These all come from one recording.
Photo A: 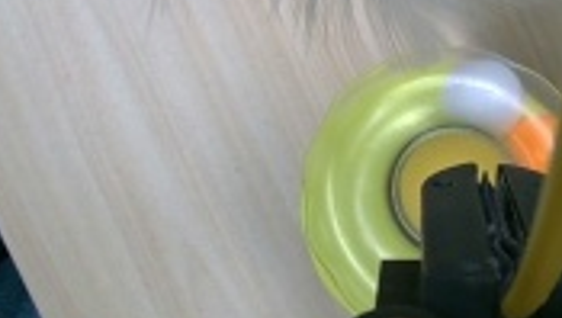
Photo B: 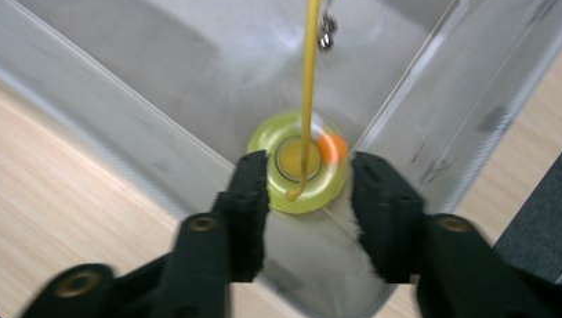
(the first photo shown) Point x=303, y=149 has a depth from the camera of eleven inches.
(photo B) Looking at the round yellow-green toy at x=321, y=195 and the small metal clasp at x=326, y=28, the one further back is the small metal clasp.
